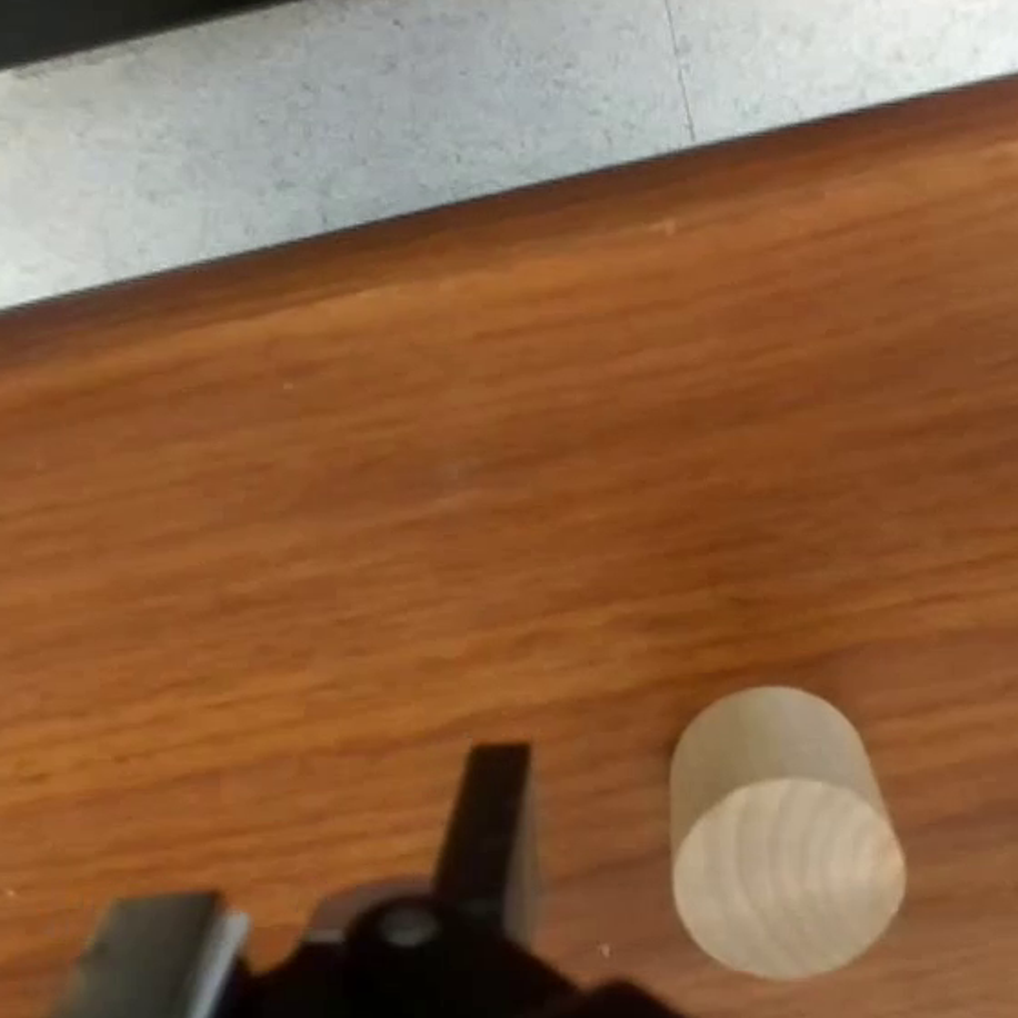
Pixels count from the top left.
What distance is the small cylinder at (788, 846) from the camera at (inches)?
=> 6.2 inches
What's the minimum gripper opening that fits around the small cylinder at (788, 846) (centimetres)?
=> 2.7 centimetres
